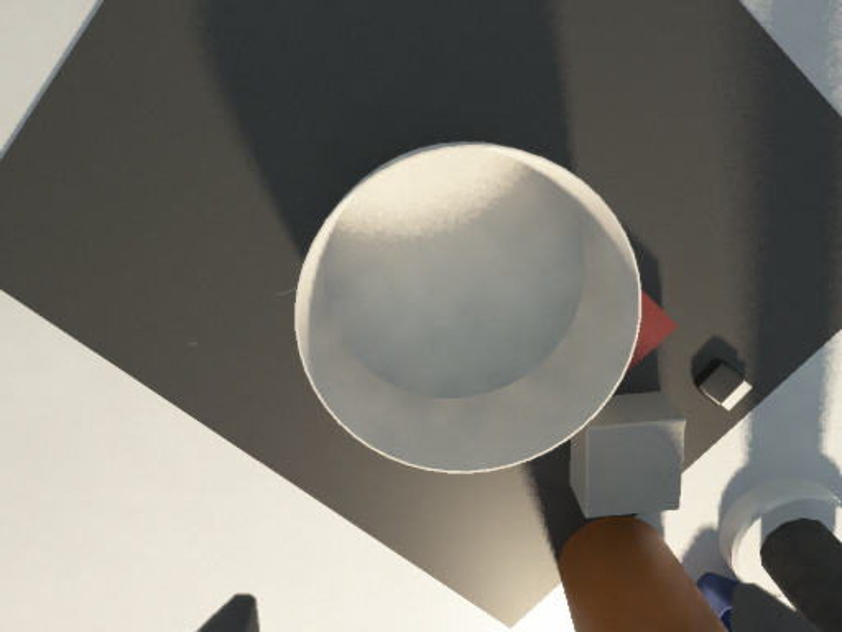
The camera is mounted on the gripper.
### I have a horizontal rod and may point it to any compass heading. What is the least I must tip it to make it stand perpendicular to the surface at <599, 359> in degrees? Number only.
3

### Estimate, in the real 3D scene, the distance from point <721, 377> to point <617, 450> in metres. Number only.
0.086

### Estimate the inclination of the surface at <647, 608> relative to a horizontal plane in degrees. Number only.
87

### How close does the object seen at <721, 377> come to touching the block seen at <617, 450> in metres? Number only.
0.021

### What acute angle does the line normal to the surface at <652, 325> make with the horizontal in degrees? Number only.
90

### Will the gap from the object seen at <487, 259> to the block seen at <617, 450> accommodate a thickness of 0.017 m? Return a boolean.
True

